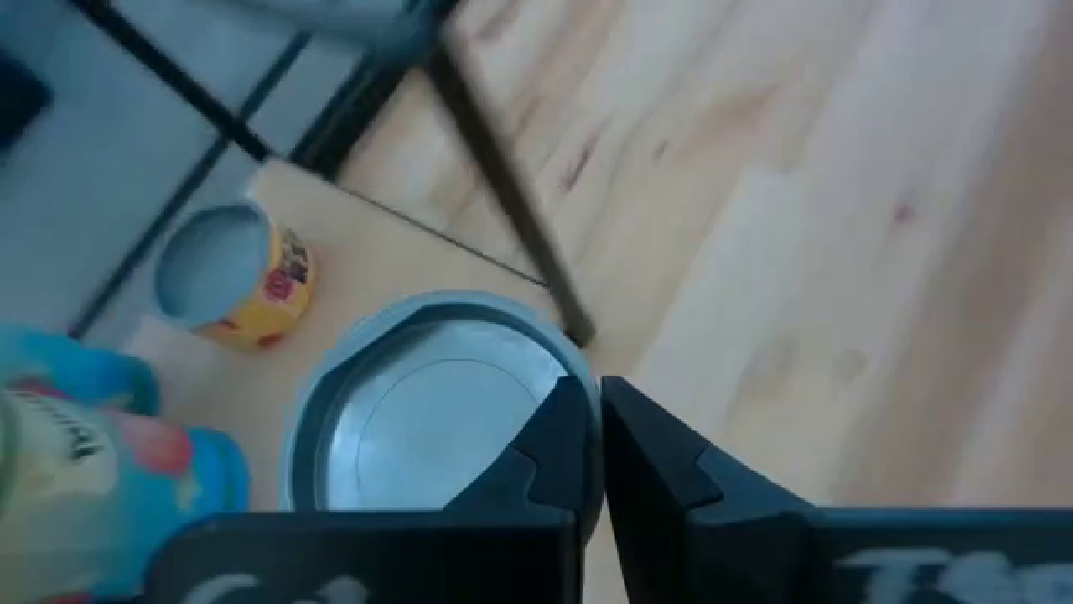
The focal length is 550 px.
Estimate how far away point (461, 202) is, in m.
0.315
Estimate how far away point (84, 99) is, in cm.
183.0
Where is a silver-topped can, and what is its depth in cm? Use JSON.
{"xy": [419, 418], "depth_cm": 11.5}
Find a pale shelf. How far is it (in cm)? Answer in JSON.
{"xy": [378, 252], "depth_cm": 26.4}
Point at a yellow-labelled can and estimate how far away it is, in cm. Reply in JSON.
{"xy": [235, 275], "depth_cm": 24.4}
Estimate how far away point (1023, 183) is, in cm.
23.7
